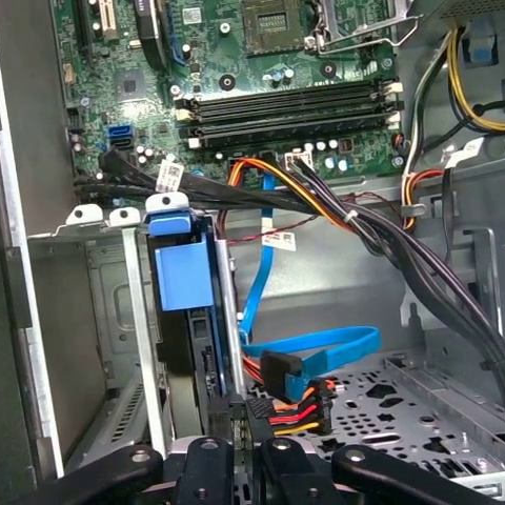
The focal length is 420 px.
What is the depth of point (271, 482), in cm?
9.8
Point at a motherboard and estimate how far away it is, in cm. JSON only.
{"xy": [198, 84], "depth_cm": 30.5}
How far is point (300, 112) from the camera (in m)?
0.301
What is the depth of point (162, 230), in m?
0.167
